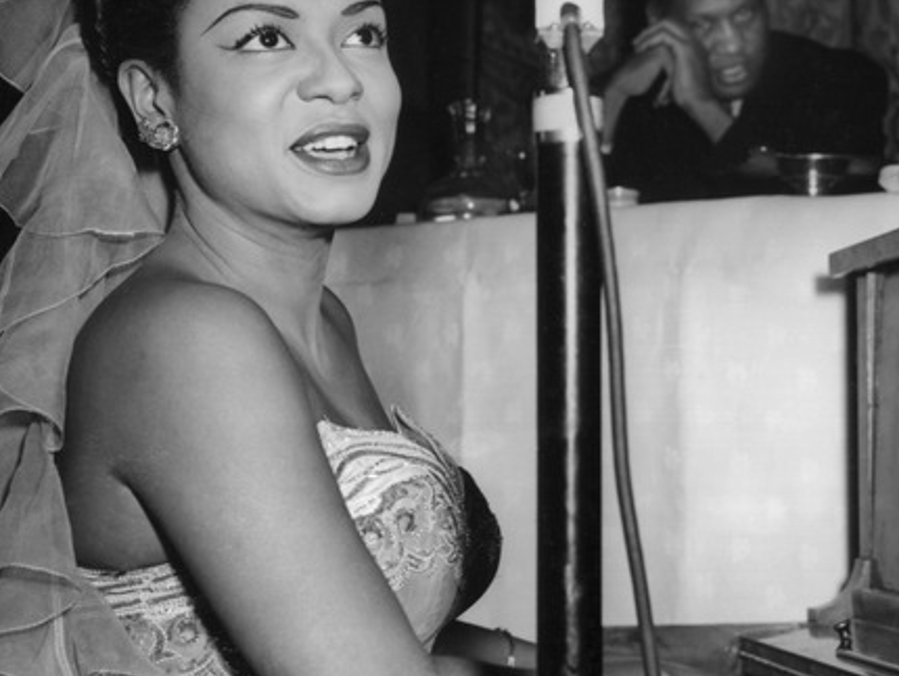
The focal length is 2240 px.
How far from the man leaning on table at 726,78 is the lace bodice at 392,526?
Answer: 1.97 m
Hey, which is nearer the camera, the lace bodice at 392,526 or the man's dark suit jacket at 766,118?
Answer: The lace bodice
